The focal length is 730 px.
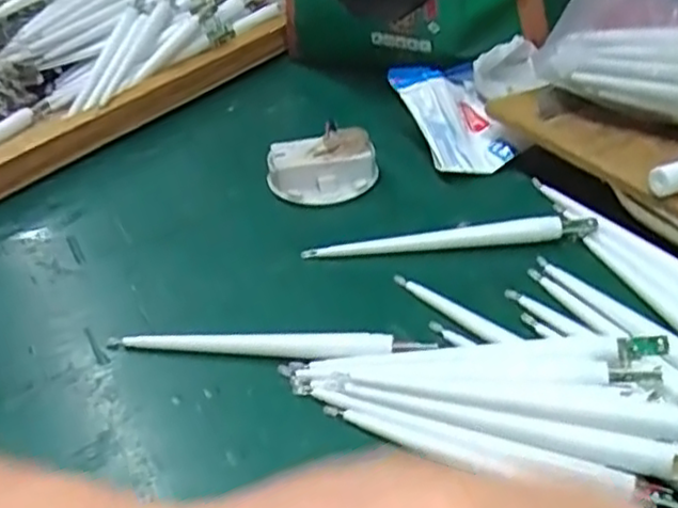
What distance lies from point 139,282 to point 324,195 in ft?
0.370

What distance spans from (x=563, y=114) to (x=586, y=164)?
54 mm

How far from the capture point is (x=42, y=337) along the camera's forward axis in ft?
1.089

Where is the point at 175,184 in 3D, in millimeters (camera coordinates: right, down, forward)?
(-99, -42, 440)

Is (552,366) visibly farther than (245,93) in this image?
No

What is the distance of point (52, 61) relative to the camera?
0.532 m

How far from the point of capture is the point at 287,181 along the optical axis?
16.09 inches

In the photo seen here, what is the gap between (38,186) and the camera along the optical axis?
442 mm

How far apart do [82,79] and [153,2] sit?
80 millimetres

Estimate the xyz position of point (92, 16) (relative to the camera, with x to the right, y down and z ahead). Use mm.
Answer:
(-185, -179, 545)

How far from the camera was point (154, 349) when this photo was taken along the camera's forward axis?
321 millimetres

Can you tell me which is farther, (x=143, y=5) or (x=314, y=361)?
(x=143, y=5)

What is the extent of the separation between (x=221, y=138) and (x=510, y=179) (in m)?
0.194

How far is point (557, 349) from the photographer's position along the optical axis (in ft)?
0.906

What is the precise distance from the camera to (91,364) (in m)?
0.317

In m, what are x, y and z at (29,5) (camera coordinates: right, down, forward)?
(-0.233, -0.187, 0.544)

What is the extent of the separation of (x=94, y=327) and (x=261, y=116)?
0.223 meters

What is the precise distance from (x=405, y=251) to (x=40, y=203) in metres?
0.222

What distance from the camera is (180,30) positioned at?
1.732 feet

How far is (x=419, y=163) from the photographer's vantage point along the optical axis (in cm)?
42.8

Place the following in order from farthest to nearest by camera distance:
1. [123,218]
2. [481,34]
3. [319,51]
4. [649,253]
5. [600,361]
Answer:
[319,51]
[481,34]
[123,218]
[649,253]
[600,361]

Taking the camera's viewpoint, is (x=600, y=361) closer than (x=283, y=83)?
Yes

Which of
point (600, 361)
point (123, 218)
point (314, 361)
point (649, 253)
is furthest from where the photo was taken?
point (123, 218)
